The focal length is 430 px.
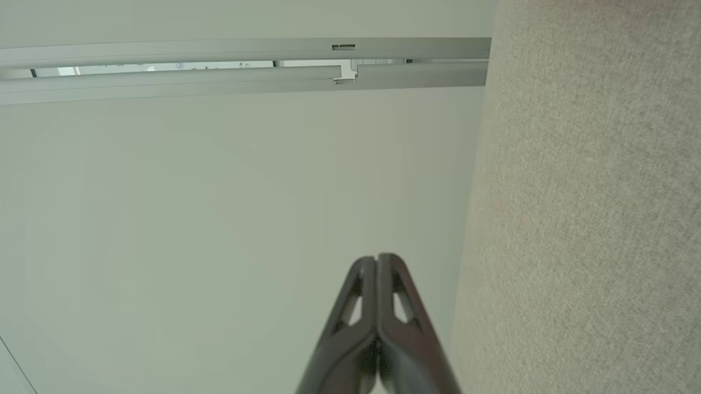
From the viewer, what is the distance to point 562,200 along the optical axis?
237mm

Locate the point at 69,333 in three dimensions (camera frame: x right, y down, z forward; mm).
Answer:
(-604, 294, 915)

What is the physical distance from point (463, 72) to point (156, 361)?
2.914 ft

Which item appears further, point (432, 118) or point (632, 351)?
point (432, 118)

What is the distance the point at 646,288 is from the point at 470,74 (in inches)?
23.08

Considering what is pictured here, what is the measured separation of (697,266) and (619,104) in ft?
0.26

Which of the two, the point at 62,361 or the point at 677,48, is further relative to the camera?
the point at 62,361

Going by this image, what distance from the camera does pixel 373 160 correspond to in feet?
2.53

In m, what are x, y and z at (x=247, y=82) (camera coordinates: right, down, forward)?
(-0.158, -0.176, 0.693)

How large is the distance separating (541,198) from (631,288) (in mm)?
91

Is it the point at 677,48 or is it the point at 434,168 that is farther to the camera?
the point at 434,168

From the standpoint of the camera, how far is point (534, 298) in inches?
10.56

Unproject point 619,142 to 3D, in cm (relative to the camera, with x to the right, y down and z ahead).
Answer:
(11.9, -2.4, 18.9)

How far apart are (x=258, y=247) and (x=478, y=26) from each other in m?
0.54

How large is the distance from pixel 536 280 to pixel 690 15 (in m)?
0.16

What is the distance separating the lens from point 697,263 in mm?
146

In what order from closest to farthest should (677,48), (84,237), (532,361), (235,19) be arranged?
1. (677,48)
2. (532,361)
3. (235,19)
4. (84,237)

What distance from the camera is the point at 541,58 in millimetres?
267

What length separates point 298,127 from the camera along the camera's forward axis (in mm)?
739

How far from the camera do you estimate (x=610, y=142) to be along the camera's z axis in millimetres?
195

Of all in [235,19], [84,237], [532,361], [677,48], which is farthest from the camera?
[84,237]

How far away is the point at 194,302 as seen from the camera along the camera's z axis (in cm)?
89.2

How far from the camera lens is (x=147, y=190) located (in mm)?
770
